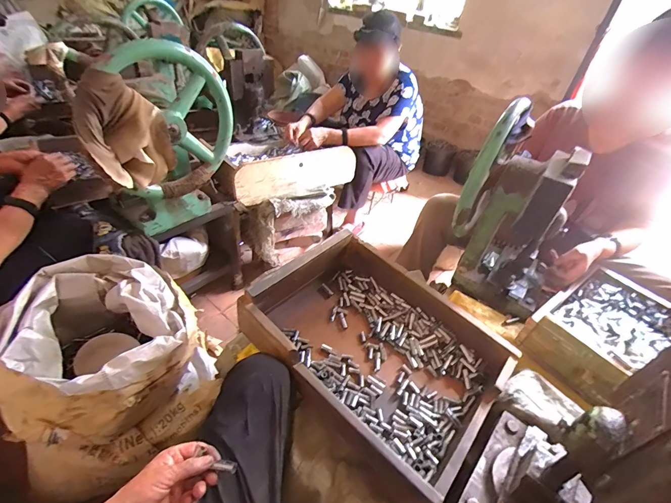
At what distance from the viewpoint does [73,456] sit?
659mm

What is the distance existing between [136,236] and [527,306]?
108.6 centimetres

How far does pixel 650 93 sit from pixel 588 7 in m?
0.87

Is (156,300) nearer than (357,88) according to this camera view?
Yes

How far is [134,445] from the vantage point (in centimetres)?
67.9

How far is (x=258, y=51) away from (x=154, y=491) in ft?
5.54

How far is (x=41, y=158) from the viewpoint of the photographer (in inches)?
34.53

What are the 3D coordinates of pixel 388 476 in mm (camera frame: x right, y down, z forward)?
(84, 354, 522)

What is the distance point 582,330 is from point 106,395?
1.03m

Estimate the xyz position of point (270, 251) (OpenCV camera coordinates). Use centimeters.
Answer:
(-25.2, -0.1, 127.9)

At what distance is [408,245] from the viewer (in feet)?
4.18

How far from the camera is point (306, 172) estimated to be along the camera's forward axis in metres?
1.30

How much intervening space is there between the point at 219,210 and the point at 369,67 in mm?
1050

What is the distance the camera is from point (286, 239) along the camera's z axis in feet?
4.49

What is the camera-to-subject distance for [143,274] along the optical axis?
0.81 metres

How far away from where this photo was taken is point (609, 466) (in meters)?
0.36

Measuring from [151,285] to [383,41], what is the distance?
143.4cm

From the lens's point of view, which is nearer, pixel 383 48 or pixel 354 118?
pixel 383 48

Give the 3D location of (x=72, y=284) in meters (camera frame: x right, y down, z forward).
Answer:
(-0.633, 0.080, 0.798)

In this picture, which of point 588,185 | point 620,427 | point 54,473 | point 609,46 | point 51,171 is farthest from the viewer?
point 609,46

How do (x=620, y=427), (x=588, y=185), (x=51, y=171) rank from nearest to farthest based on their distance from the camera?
(x=620, y=427)
(x=51, y=171)
(x=588, y=185)

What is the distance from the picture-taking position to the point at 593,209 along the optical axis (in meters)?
1.05

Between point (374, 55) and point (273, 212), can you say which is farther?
point (374, 55)
